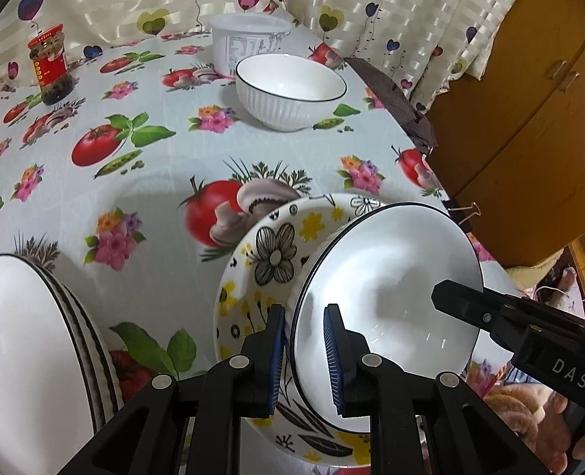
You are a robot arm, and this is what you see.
**Find out if the desk at (x=158, y=201) is farther than 10 centimetres from the camera**
Yes.

**Please report the distance between the lens and the flowered plate at (x=271, y=255). Use cm.**
Approx. 16.1 centimetres.

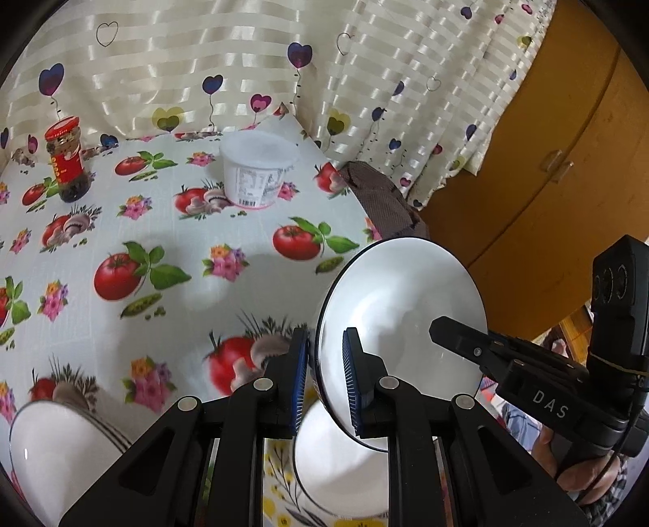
**Find out if pixel (x=297, y=379) is farther than 4 centimetres from the camera**
Yes.

**Please report the distance between the lens and the white bowl at (x=401, y=320). Use cm.**
Approx. 16.5 centimetres.

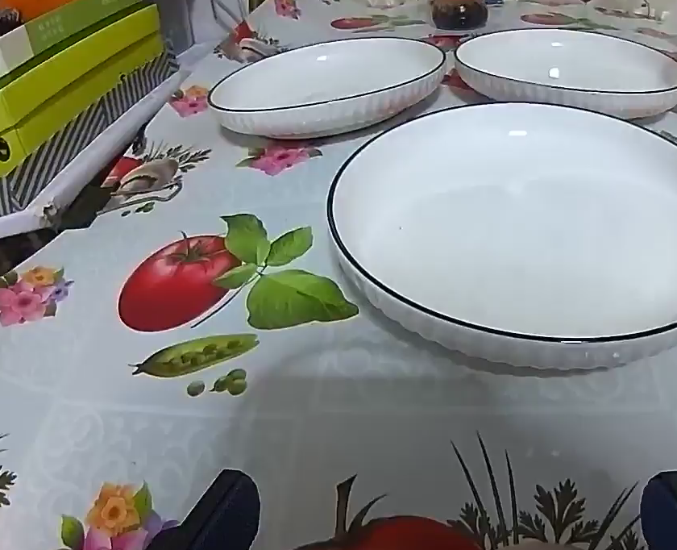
**Find out if the large white black-rimmed plate at (x=537, y=233) is farther than 40 centimetres from the camera**
No.

**Please report the distance between the lens and pixel (x=566, y=277). Use cm.**
Approx. 18.2 centimetres.

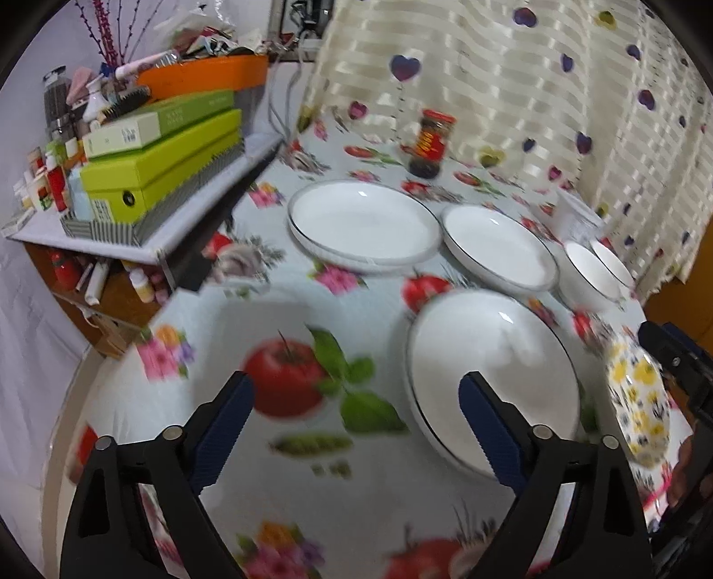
**Find out if pixel (x=199, y=395) is farther than 40 centimetres from the camera**
No.

**Please report the distance between the lens and the tablecloth at (x=284, y=321). Use cm.**
Approx. 22.9 centimetres.

